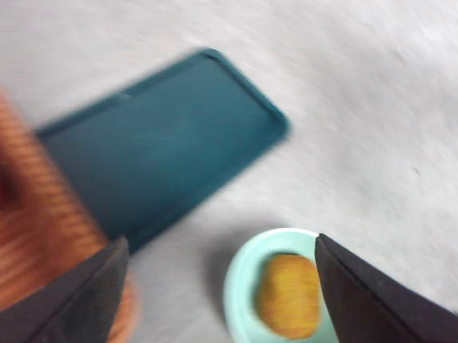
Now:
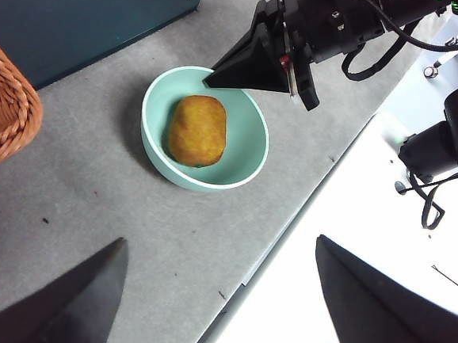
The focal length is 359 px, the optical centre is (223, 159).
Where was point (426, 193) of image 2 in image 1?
out of view
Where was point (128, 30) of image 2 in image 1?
[218, 176]
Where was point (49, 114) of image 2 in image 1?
[142, 280]
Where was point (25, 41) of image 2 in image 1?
[125, 205]
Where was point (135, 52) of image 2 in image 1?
[224, 198]
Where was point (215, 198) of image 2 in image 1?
out of view
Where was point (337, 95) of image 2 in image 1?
[457, 219]
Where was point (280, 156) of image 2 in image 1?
hidden
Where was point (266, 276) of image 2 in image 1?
out of view
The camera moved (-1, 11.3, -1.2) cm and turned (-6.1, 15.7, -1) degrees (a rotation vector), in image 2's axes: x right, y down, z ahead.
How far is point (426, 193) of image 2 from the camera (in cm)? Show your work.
Match in image 1: out of view, so can't triangulate
Estimated depth ≈ 48.6 cm
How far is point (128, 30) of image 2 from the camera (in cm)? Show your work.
Match in image 1: (218, 176)
Lens distortion: small
Corrected for the turn = (218, 176) rotated by (6.1, -15.7, 1) degrees = (117, 136)
Shift in y = 136 − 30 = 106 px
Pixels from centre = 136 − 159 = -23 px
Depth = (focal length × move down − pixels from centre × move ahead) ÷ shift = (359 × 11.3 − (-23) × (-1.2)) ÷ 106 = (4056.7 − 27.6) ÷ 106 = 4029.1 ÷ 106 = 38.0 cm
